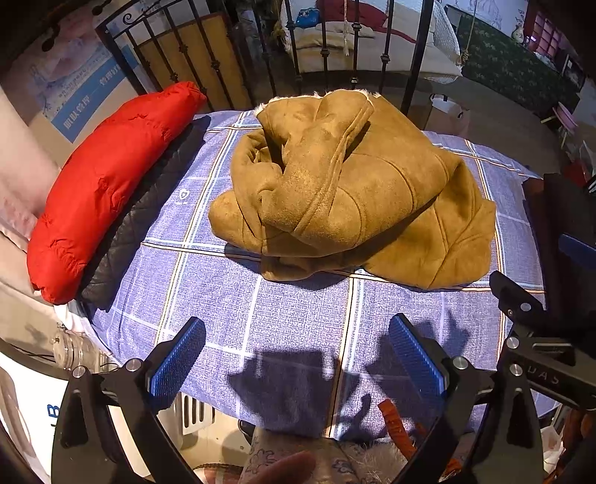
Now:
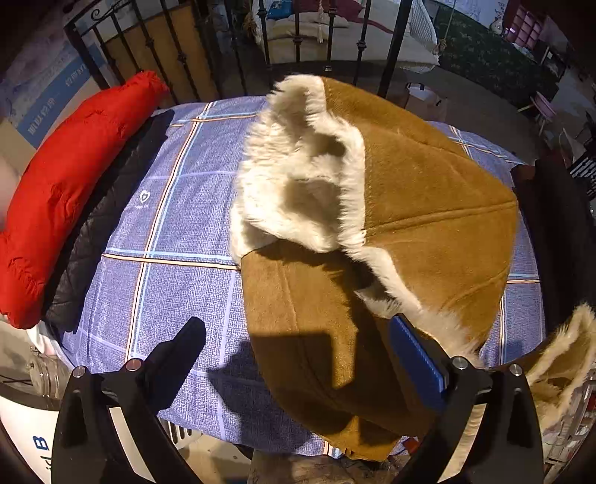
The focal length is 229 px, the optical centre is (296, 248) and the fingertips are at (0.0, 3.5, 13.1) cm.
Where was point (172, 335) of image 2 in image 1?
[203, 315]
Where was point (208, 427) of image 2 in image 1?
[225, 399]
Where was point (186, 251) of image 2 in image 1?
[221, 244]
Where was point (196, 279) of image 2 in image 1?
[229, 268]
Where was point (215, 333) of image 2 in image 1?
[242, 315]
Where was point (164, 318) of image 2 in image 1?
[197, 300]
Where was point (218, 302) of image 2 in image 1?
[247, 288]
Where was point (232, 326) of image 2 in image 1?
[257, 309]
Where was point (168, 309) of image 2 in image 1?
[202, 293]
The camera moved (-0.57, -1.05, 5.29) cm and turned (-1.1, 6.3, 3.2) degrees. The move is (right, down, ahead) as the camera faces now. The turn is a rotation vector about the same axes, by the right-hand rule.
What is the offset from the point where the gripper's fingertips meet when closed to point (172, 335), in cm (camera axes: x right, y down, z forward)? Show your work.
Match in image 1: (203, 315)
Lens distortion: too large to triangulate
Estimated depth ≈ 27.7 cm
Right of the camera ≈ -18.0 cm
Down from the camera ≈ 12.6 cm
Offset = (right, down, depth) - fingertips = (-18.0, 12.6, 27.7) - (0.0, 3.5, 13.1) = (-18.0, 9.1, 14.6) cm
Between the fingers? no
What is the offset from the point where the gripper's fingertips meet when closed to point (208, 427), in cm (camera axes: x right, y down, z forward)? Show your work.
Match in image 1: (225, 399)
Lens distortion: too large to triangulate
Estimated depth ≈ 22.8 cm
Right of the camera ≈ -12.5 cm
Down from the camera ≈ 25.2 cm
Offset = (right, down, depth) - fingertips = (-12.5, 25.2, 22.8) - (0.0, 3.5, 13.1) = (-12.5, 21.7, 9.7) cm
Between the fingers? no
